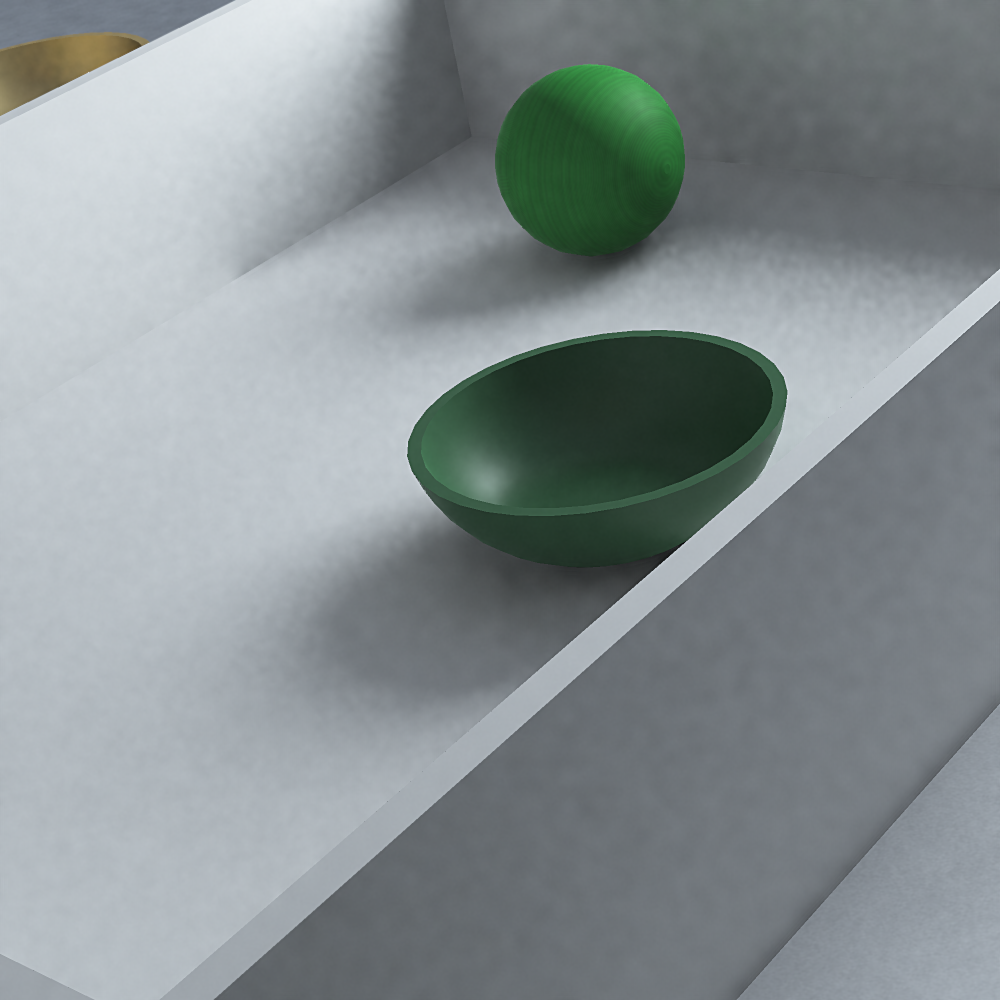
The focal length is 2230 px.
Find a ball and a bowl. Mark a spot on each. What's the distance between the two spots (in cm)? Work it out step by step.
Ball: at (590, 160), depth ≈ 57.4 cm
Bowl: at (600, 444), depth ≈ 49.9 cm
Difference in the image plane ≈ 7.5 cm
Depth difference = 57.4 - 49.9 = 7.5 cm
Total distance = sqrt(difference in the image plane^2 + depth difference^2) = sqrt(7.5^2 + 7.5^2) = 10.6 cm
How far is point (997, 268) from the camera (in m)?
0.55
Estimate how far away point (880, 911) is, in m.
0.36
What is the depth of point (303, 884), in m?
0.27
